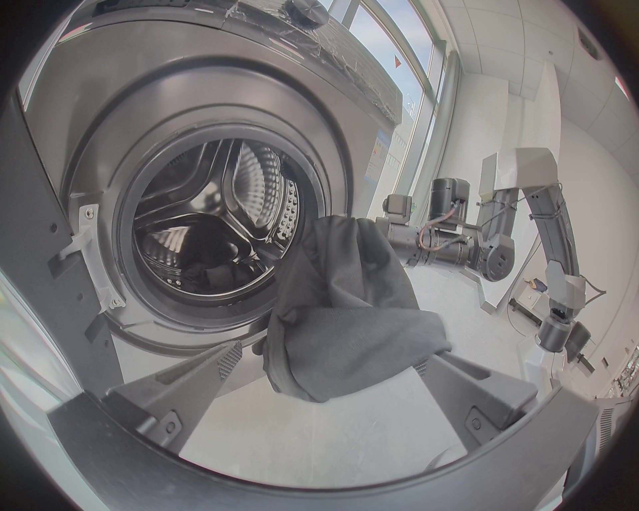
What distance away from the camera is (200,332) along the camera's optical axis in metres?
0.246

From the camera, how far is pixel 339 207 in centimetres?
33.6

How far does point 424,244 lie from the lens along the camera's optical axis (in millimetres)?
201

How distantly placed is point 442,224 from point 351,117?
0.215m

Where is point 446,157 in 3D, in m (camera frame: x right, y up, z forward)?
(1.589, 1.220, 1.670)

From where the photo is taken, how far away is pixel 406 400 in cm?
44.3

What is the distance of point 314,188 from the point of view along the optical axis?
26.4 cm

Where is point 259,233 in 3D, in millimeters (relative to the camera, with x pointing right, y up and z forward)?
(-207, 77, 579)

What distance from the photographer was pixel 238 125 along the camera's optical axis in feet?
0.491

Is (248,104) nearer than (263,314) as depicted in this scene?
Yes

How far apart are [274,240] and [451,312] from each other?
135.3 centimetres

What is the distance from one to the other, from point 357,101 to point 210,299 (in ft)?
1.449

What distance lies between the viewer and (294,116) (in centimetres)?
18.6

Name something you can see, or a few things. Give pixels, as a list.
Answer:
- garment [346,313]

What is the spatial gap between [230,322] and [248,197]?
0.372 m

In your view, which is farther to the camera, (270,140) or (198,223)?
(198,223)

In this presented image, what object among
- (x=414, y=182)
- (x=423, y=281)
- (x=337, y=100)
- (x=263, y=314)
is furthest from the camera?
(x=414, y=182)

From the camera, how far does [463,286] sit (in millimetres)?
1613
